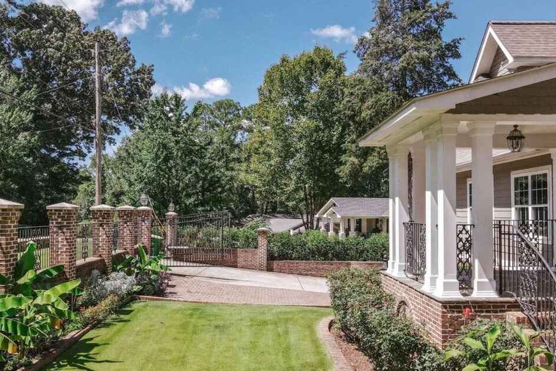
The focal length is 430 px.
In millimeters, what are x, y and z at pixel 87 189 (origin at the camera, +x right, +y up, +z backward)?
(-14149, -333, -31084)

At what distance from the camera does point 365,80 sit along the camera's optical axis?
101 ft

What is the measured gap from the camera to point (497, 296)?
6.20 metres

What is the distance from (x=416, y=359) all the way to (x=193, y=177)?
789 inches

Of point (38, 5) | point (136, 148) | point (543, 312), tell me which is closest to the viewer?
point (543, 312)

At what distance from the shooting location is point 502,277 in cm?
872

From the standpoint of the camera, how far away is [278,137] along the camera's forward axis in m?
38.0

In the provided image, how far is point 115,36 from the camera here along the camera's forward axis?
130ft

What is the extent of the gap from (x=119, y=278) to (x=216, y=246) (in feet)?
26.2

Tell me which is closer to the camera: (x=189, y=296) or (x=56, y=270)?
(x=56, y=270)

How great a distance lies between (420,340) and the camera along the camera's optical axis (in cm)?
536

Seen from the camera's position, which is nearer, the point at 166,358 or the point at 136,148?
the point at 166,358

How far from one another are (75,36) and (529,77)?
1493 inches

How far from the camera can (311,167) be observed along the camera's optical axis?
3724 cm

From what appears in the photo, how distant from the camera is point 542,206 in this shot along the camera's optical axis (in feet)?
34.1

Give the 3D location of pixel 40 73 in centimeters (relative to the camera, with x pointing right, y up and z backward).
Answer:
(-2095, 987, -3710)

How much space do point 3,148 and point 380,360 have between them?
26380mm

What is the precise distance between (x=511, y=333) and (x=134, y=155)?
22.9 m

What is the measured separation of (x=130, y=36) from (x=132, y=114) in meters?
7.42

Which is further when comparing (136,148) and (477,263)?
(136,148)

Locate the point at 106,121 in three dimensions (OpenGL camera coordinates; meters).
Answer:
(-16.50, 6.09, -40.55)

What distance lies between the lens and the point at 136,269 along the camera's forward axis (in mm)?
11663

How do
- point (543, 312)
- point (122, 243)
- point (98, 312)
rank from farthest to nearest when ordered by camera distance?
point (122, 243), point (98, 312), point (543, 312)
